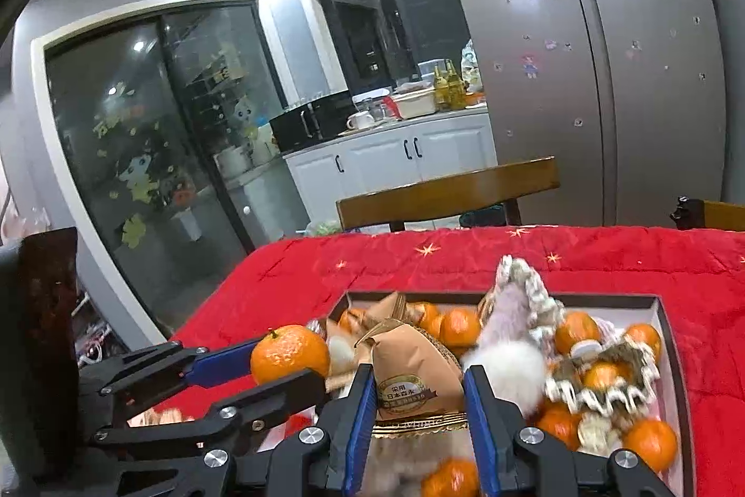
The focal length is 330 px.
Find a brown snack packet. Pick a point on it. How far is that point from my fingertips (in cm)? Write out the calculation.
Where the fingertips would meet: at (422, 381), depth ≈ 12.9 cm
Brown snack packet: at (416, 374), depth ≈ 11.7 cm
Forward = object depth − fingertip depth = 11.7 − 12.9 = -1.2 cm
Right of the fingertips ≈ -0.2 cm
Down from the fingertips ≈ -0.6 cm
Distance = √(forward² + right² + down²) = √((-1.2)² + (-0.2)² + (-0.6)²) = 1.4 cm
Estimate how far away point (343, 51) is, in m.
1.70
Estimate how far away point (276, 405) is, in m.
0.12
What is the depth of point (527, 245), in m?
0.39
